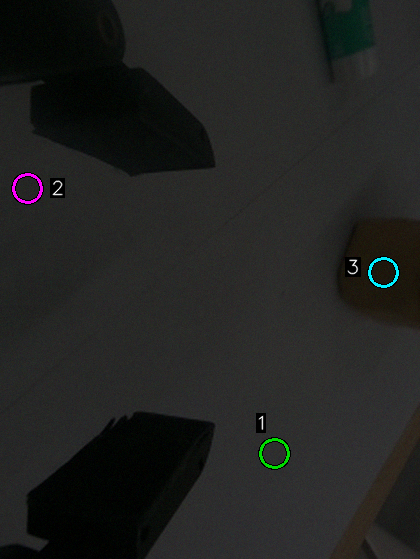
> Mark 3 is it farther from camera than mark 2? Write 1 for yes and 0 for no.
1
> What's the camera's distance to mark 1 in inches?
10.1 in
